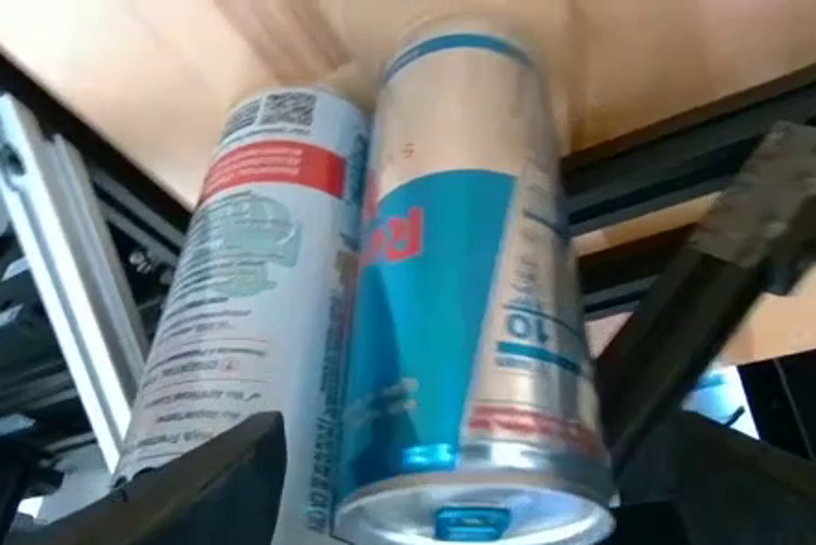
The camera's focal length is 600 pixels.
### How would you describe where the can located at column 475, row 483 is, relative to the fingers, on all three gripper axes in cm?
left 0.3, down 0.3, back 1.2

